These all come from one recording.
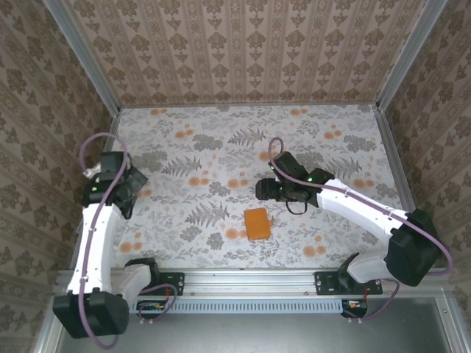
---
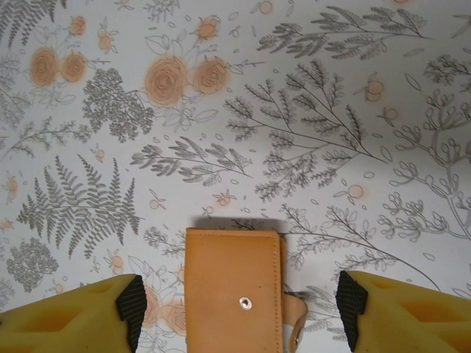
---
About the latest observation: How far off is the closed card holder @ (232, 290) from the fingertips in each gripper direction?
left: 0.004 m, down: 0.091 m, forward: 0.083 m

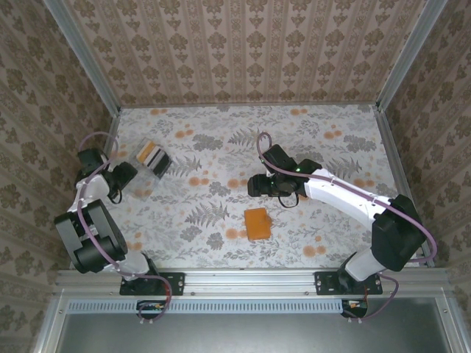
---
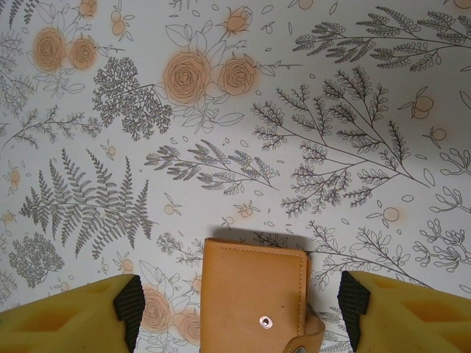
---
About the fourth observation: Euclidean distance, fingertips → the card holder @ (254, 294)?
approximately 0.114 m

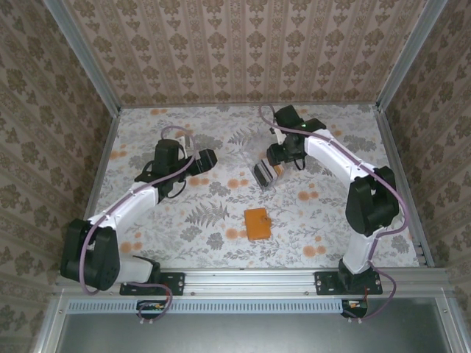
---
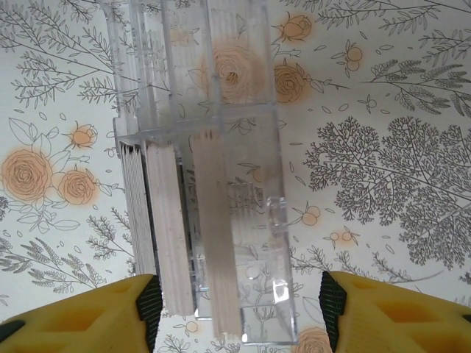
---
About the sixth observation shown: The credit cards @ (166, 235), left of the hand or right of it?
left

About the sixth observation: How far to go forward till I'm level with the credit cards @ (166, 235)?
approximately 0.044 m

